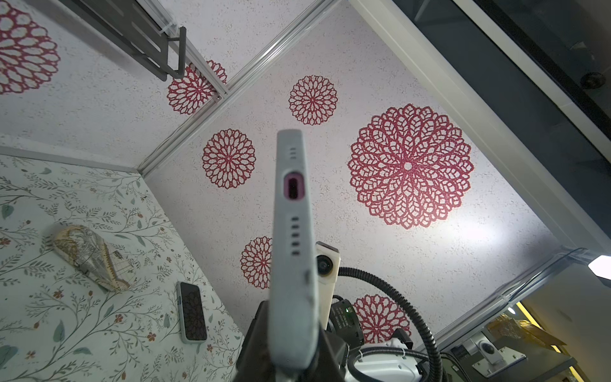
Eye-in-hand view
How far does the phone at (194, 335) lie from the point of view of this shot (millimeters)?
516 millimeters
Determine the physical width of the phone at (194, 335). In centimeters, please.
6.6 centimeters
